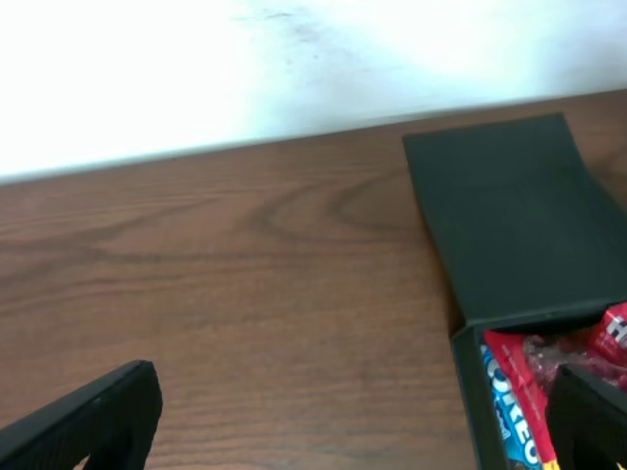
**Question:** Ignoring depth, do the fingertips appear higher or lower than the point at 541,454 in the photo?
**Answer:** Higher

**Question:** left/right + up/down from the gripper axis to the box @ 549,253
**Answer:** Right by 18.5 cm, then down by 11.7 cm

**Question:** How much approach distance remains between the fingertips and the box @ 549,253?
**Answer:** 27.7 cm

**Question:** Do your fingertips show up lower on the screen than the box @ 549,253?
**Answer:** Yes

